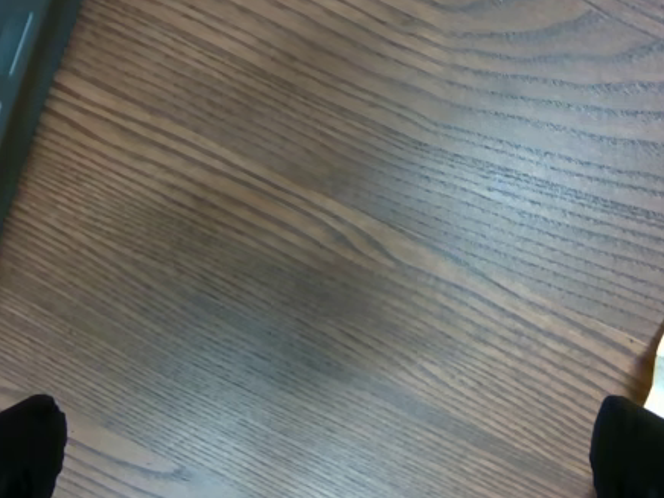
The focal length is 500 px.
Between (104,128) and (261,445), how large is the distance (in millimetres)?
176

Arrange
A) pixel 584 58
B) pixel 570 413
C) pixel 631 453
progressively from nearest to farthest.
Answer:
pixel 631 453, pixel 584 58, pixel 570 413

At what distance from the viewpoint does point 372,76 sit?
0.736ft

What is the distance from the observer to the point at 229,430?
25.3 cm

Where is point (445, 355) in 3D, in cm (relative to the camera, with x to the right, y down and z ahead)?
(5.5, 5.2, 24.1)

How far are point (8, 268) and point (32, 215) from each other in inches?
1.25

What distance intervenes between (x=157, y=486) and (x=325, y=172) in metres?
0.188

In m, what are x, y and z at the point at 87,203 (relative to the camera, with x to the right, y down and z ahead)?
(-0.121, -0.023, 0.241)

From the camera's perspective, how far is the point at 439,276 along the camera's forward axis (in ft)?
0.772

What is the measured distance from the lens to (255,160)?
233 mm

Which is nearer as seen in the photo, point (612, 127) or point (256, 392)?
point (612, 127)

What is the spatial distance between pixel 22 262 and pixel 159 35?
0.437 ft

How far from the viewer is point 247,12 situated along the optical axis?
0.733 feet

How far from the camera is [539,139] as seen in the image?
0.224 meters

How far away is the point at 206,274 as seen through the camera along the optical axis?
9.54 inches

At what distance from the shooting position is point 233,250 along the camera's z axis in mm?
240

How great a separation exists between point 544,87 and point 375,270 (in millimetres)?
111

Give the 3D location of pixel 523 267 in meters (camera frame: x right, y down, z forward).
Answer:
(0.089, 0.009, 0.232)

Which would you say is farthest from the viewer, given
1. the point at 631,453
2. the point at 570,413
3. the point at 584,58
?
the point at 570,413

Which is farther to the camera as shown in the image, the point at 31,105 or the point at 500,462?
the point at 500,462

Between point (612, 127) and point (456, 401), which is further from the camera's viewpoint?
point (456, 401)

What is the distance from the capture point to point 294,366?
246mm

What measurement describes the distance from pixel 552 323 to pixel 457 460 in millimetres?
83
